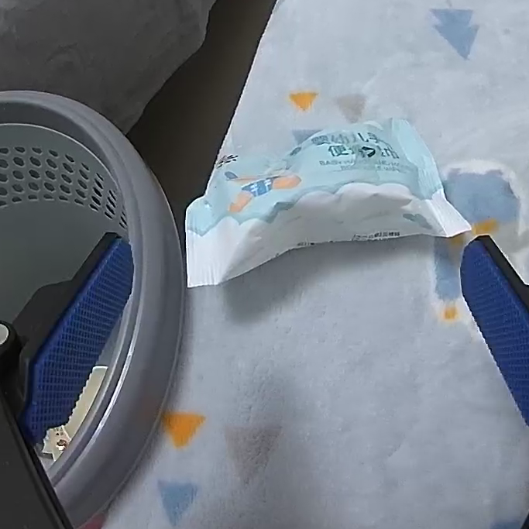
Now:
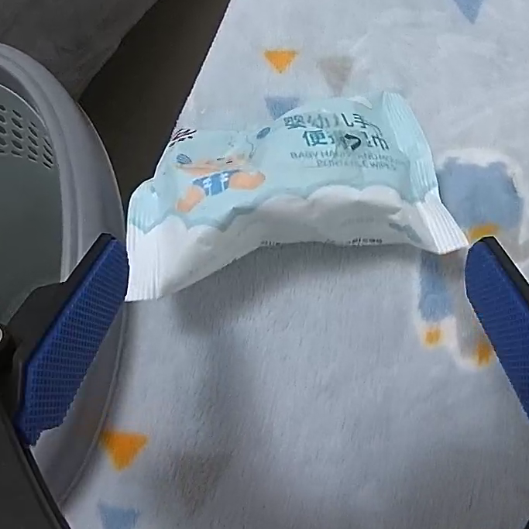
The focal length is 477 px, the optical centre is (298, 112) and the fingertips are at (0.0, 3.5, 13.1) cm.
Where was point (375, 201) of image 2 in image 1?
[390, 194]
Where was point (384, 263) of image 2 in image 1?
[403, 254]
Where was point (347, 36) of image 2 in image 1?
[358, 78]
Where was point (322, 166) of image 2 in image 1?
[346, 170]
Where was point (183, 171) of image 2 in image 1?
[232, 182]
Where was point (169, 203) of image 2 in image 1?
[221, 209]
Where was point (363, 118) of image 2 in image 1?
[376, 136]
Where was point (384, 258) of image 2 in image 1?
[402, 250]
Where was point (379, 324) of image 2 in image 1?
[402, 306]
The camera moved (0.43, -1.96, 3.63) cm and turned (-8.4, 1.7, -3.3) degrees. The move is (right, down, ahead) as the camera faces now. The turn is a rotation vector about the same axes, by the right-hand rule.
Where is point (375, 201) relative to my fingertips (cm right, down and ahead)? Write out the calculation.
Match in image 1: (390, 194)
Lens distortion: small
Corrected for the turn = (390, 194) rotated by (8.4, -1.7, 3.3) degrees = (371, 128)
Parallax in y = 128 - 201 = -73 px
Pixels from centre = 128 - 112 = 16 px
Depth = (focal length · move down - pixels from centre · move ahead) / parallax = (477 · (-1.96) - 16 · 3.63) / (-73) = (-934.92 - 58.08) / (-73) = -993 / (-73) = 13.6 cm
Right of the camera = (x - centre x) · depth / focal length = (375 - 298) · 13.6 / 477 = 2.2 cm
Down from the camera = (y - centre y) · depth / focal length = (201 - 112) · 13.6 / 477 = 2.5 cm
From the fingertips = (right, down, depth) - fingertips = (2.2, 2.5, 13.6) - (0.0, 3.5, 13.1) = (2.2, -1.0, 0.5) cm
Between the fingers? maybe
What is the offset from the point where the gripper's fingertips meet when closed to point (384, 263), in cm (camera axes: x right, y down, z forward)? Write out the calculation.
Match in image 1: (403, 254)
Lens distortion: small
Corrected for the turn = (403, 254) rotated by (8.4, -1.7, 3.3) degrees = (379, 185)
Parallax in y = 185 - 263 = -78 px
Pixels from centre = 185 - 112 = 73 px
Depth = (focal length · move down - pixels from centre · move ahead) / parallax = (477 · (-1.96) - 73 · 3.63) / (-78) = (-934.92 - 264.99) / (-78) = -1199.91 / (-78) = 15.4 cm
Right of the camera ≈ 2.9 cm
Down from the camera ≈ 5.1 cm
From the fingertips = (right, down, depth) - fingertips = (2.9, 5.1, 15.4) - (0.0, 3.5, 13.1) = (2.9, 1.6, 2.3) cm
Between the fingers? no
